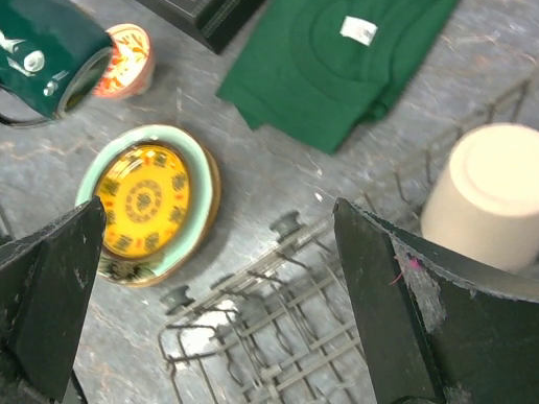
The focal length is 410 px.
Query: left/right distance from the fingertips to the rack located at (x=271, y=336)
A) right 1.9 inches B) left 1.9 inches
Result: A) right 1.9 inches
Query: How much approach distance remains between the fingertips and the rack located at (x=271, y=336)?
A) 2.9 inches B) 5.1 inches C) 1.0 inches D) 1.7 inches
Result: D) 1.7 inches
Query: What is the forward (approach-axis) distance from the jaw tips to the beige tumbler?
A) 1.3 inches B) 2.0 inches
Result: B) 2.0 inches
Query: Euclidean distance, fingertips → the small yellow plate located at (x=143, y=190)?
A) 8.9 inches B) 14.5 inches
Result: B) 14.5 inches
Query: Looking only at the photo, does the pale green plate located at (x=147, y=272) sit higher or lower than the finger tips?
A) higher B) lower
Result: B) lower
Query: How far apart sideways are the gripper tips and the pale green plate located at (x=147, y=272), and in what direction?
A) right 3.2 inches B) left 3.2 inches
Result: B) left 3.2 inches
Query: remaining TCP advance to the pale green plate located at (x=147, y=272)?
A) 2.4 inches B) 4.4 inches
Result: B) 4.4 inches
